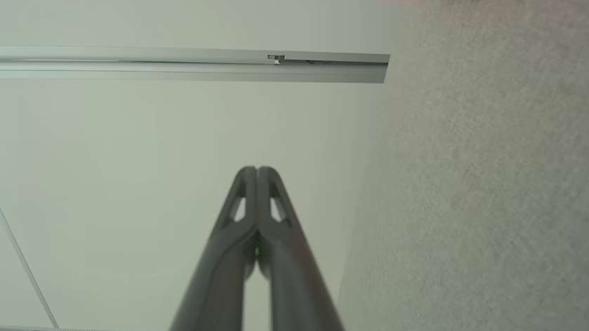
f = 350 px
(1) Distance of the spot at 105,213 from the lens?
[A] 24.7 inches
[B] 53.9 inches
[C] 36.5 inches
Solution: C
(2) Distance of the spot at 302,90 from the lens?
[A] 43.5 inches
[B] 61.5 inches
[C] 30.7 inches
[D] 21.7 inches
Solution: C
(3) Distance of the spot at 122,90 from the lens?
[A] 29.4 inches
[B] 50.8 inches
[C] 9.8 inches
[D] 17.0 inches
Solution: A
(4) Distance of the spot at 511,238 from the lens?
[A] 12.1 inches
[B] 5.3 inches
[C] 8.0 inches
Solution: C
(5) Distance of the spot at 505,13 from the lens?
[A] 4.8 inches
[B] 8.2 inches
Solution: B
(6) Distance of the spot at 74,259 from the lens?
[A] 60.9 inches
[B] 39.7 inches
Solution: B
